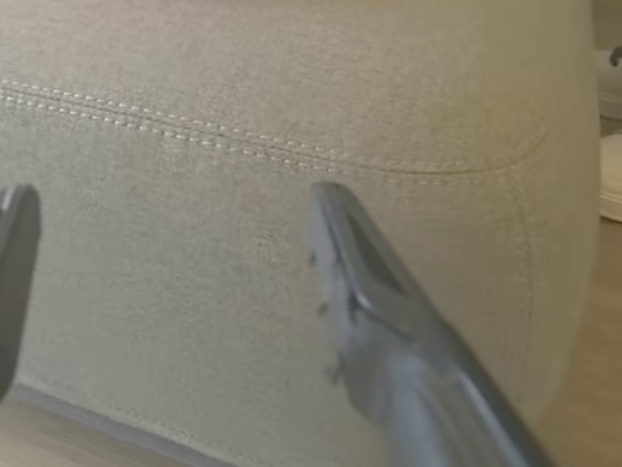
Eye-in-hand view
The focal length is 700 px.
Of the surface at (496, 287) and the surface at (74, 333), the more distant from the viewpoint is the surface at (74, 333).
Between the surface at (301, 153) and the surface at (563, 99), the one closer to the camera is the surface at (301, 153).
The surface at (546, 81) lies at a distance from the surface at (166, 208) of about 0.203 metres.
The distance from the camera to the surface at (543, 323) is 0.358 metres.
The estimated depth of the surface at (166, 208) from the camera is 0.335 metres.
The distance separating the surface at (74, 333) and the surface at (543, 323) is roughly 0.253 metres.
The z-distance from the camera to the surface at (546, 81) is 0.368 metres.
